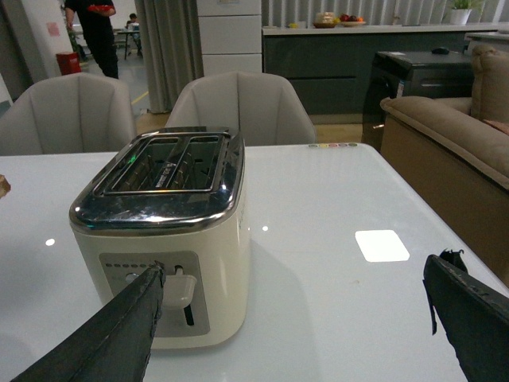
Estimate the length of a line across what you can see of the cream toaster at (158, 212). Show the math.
Real size ≈ 27.2 cm
Edge pixels: (153, 131), (167, 348)
Size in pixels = √((167 - 153)² + (348 - 131)²) = 217 px
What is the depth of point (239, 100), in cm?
105.6
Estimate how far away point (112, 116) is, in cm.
100.3
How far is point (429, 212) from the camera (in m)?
0.598
